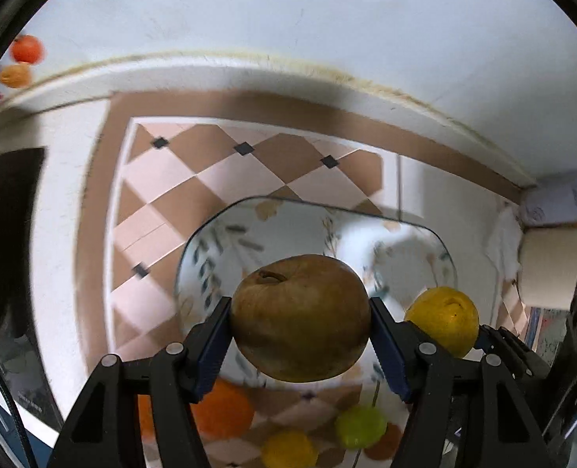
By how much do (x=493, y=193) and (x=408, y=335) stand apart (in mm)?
380

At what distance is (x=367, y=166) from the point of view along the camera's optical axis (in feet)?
0.79

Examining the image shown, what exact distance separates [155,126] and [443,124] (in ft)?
1.05

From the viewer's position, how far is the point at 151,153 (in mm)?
195

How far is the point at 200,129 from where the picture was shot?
207mm

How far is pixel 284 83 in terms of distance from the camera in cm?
20.6

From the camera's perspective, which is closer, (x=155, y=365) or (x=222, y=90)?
(x=155, y=365)

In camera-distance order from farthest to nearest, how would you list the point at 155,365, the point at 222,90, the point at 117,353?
1. the point at 222,90
2. the point at 117,353
3. the point at 155,365

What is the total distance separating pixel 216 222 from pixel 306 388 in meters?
0.18

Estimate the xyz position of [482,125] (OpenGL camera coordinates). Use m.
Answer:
(0.248, 0.143, -0.213)

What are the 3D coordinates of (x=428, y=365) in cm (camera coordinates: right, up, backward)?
(4.4, -4.1, -5.8)

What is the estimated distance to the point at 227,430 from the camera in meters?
0.14

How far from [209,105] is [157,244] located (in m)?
0.14

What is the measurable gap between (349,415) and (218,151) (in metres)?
0.29

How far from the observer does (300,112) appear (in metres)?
0.23

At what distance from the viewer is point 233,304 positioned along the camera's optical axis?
0.341 ft

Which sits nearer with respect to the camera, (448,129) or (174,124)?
(174,124)

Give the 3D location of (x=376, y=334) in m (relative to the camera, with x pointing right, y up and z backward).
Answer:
(0.038, -0.043, -0.092)

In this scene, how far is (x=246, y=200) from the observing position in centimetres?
18.5

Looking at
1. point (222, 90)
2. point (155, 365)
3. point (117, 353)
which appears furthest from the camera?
point (222, 90)

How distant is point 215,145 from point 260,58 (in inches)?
3.74

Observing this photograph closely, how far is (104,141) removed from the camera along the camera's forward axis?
0.603ft
